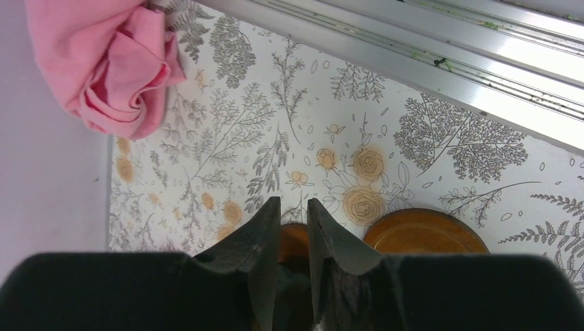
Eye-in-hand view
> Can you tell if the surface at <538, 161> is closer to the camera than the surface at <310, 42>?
yes
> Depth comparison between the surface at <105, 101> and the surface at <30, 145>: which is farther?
That would be the surface at <30, 145>.
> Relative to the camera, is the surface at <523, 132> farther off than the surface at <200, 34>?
no
